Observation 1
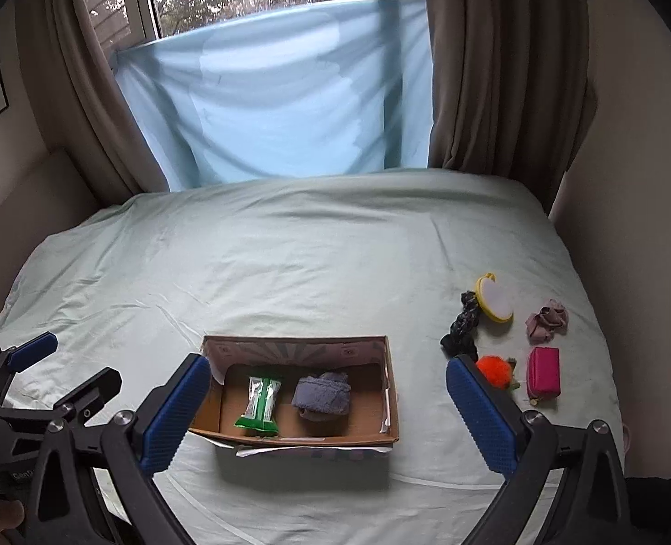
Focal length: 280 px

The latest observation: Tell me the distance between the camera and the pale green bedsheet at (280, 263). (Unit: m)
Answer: 0.669 metres
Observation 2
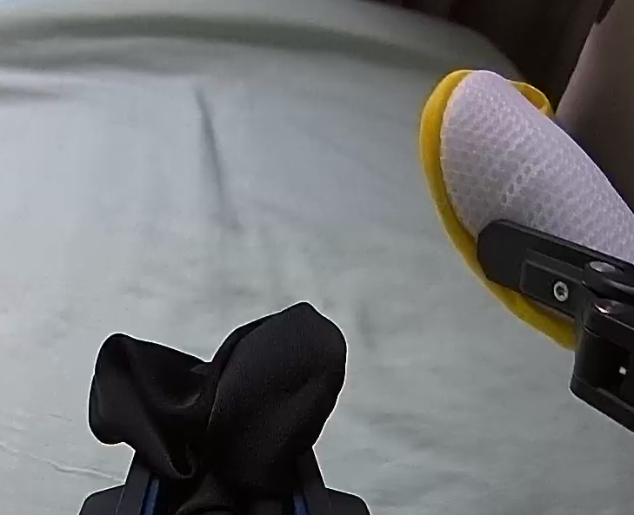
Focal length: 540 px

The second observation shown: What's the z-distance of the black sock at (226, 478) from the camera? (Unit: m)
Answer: 0.096 metres
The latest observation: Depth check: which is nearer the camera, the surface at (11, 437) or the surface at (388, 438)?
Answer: The surface at (11, 437)
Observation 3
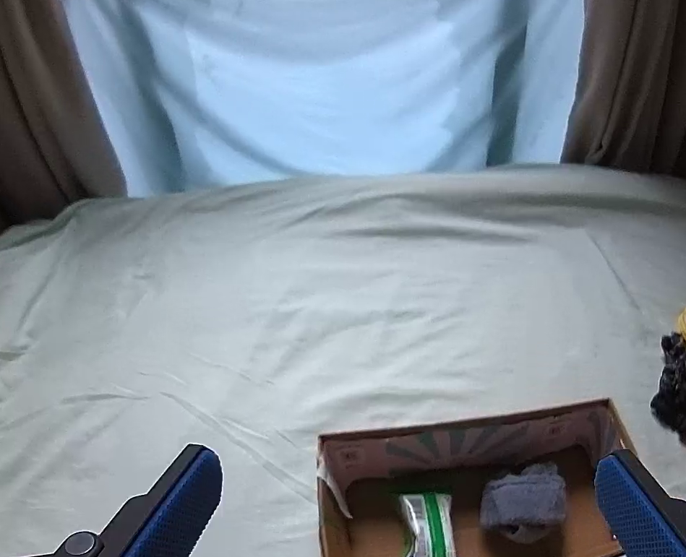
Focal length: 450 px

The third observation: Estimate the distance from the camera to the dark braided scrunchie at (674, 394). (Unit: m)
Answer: 0.458 metres
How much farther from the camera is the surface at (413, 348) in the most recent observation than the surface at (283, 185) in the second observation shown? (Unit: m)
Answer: 0.195 metres
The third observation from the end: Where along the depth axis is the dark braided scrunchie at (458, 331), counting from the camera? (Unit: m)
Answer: 0.482 metres
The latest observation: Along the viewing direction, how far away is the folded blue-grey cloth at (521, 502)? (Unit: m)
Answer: 0.364 metres
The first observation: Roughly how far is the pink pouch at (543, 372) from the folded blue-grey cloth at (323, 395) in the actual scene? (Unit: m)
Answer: 0.404 metres
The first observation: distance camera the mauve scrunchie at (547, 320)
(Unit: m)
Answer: 0.464 metres
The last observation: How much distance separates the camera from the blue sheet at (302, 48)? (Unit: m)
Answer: 0.947 metres
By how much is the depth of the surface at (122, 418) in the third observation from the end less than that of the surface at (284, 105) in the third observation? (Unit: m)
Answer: 0.987 metres
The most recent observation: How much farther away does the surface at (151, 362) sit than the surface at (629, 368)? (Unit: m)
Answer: 0.104 metres
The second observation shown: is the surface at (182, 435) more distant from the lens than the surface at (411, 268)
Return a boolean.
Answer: False
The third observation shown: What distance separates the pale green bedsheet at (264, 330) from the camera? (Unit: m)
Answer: 0.653 metres
